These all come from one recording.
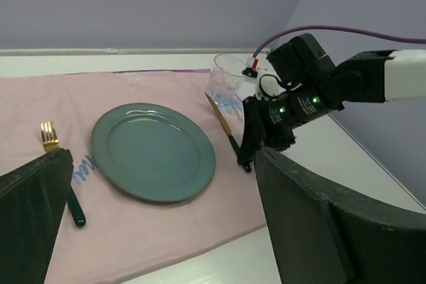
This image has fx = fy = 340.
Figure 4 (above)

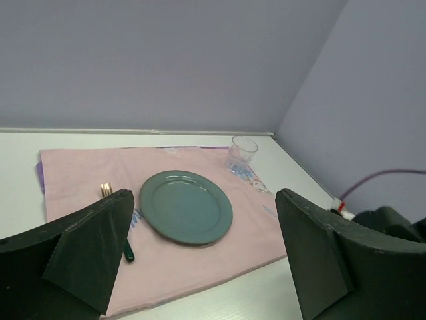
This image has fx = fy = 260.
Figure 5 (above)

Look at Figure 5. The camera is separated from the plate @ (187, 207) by 60.4 centimetres.
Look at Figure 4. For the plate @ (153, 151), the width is 22.1 centimetres.
